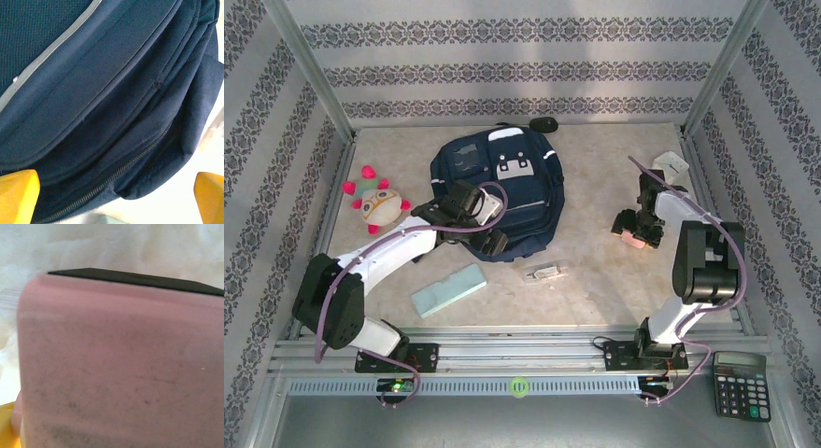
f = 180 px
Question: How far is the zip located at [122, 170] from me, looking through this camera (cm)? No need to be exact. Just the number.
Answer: 13

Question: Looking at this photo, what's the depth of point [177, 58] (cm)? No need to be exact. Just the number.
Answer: 15

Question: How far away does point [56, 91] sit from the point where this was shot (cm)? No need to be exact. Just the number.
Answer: 13

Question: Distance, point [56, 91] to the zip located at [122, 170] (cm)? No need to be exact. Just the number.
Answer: 7

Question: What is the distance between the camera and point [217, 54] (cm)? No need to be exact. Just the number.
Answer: 17

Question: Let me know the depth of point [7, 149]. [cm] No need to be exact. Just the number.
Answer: 13

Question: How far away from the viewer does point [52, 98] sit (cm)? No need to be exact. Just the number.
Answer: 13

